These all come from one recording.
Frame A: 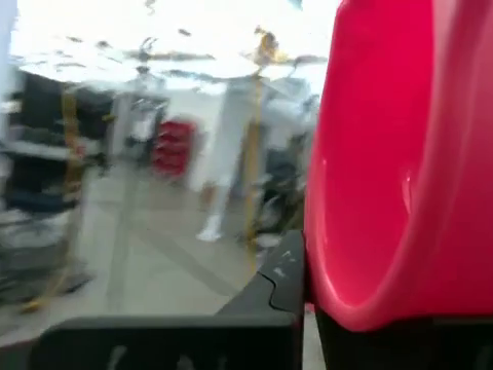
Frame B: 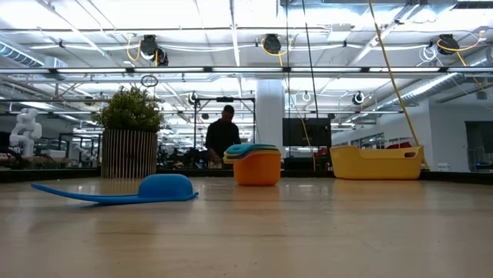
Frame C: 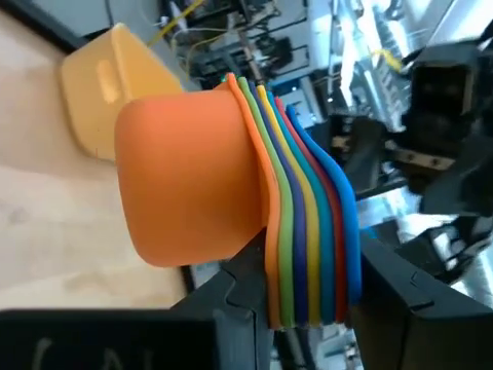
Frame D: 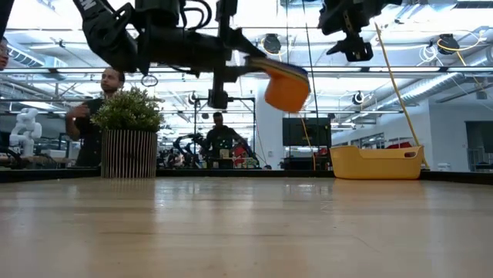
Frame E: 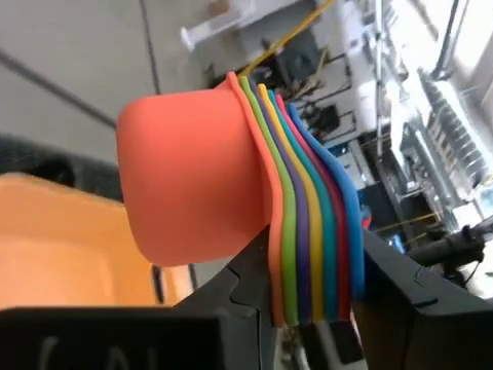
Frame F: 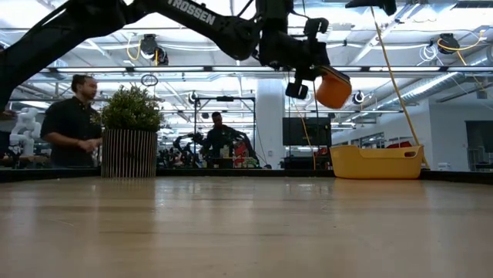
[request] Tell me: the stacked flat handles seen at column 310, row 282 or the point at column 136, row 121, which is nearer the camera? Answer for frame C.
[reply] The stacked flat handles seen at column 310, row 282
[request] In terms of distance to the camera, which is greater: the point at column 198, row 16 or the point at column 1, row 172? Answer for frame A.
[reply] The point at column 198, row 16
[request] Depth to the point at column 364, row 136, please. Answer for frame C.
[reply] Around 0.27 meters
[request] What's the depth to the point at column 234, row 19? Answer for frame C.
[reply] Around 4.17 meters
